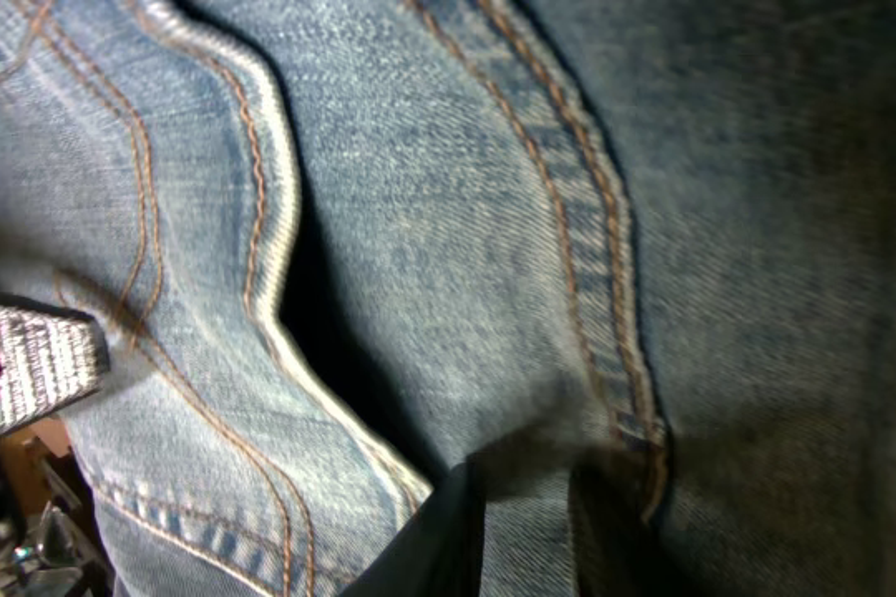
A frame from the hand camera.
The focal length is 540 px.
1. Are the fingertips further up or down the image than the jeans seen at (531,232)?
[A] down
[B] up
[A]
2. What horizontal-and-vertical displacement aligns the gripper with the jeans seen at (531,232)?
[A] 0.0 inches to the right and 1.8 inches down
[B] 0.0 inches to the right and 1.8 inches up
[B]
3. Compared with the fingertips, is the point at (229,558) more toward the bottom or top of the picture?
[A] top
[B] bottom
[B]
